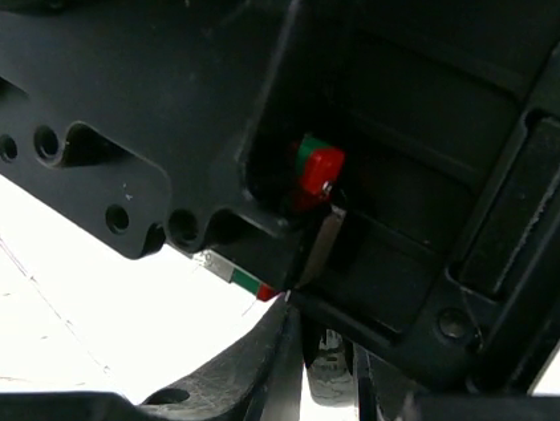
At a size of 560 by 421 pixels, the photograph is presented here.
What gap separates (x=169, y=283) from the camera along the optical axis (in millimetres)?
258

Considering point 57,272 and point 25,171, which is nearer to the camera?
point 25,171

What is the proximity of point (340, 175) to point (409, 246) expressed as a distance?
0.011 metres

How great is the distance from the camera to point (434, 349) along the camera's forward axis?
5.9cm

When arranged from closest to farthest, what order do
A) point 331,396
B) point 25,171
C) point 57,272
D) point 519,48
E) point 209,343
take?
point 519,48
point 25,171
point 331,396
point 209,343
point 57,272

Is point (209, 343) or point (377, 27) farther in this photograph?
point (209, 343)

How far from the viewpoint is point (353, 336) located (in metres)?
0.065

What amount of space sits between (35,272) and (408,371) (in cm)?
26.3

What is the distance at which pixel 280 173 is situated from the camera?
0.183 ft

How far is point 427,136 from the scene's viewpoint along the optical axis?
0.054 m

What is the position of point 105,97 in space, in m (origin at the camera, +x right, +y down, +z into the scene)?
(-0.018, -0.011, 0.056)

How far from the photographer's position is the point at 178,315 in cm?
25.3

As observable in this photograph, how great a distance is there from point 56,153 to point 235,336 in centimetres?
18.7

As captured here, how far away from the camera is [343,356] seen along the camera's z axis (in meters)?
0.124

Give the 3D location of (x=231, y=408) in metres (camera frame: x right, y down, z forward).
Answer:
(-0.006, 0.025, 0.066)

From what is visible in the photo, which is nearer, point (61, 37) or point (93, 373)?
point (61, 37)

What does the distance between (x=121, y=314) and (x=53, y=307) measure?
0.039 metres

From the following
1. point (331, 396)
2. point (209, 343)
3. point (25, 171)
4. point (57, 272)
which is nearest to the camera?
point (25, 171)

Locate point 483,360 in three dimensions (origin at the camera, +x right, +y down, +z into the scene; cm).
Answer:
(2.3, 1.7, 5.6)

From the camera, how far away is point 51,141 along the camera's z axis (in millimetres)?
66

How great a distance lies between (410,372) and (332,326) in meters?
0.012

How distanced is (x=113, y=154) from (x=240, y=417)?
34 mm

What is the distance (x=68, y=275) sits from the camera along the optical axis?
27.7cm
